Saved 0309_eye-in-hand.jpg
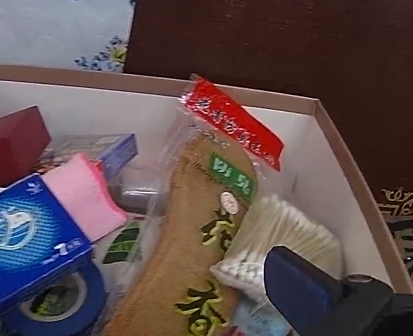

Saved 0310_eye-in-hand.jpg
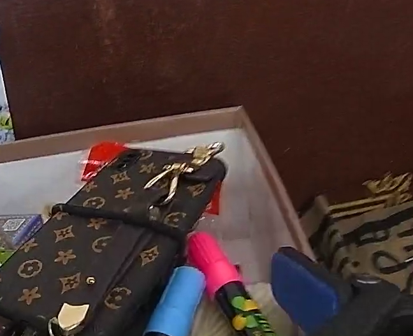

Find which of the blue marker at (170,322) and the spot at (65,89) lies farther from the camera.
The spot at (65,89)

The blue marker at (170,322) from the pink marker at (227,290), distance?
About 33 millimetres

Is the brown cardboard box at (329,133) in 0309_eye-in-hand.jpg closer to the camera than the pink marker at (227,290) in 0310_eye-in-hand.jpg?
No

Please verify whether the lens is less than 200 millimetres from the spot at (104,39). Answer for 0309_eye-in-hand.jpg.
No

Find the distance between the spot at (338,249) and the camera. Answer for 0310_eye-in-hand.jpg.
About 342 millimetres

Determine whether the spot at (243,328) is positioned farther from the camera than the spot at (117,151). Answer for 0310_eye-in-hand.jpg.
No

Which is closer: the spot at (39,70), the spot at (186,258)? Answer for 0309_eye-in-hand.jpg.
The spot at (186,258)

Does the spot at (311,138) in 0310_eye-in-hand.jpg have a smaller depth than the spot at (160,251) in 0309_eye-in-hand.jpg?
No

